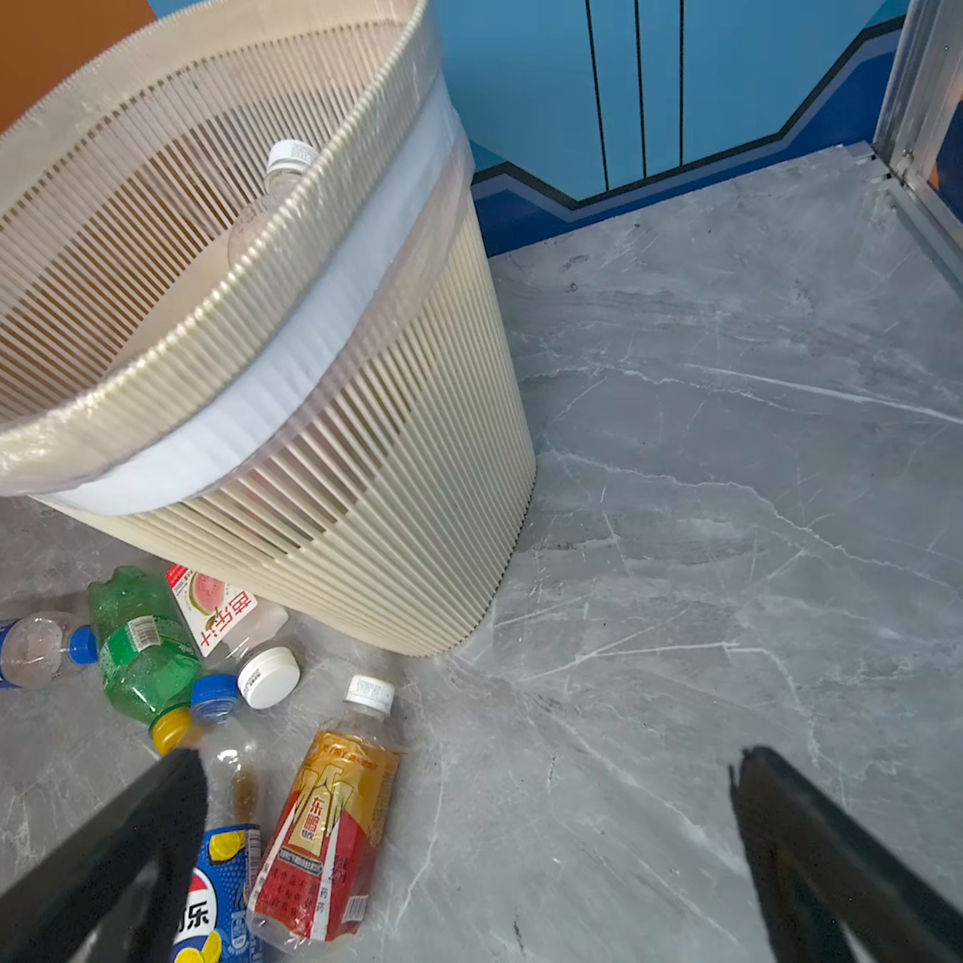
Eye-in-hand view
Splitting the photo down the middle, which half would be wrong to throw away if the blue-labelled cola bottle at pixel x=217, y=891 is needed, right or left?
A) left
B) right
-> A
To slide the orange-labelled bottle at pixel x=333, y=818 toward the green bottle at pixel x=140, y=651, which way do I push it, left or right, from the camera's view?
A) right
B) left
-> B
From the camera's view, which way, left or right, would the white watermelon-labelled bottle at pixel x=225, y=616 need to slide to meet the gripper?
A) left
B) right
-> B
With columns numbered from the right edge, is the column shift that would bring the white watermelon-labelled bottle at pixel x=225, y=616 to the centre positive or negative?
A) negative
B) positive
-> A
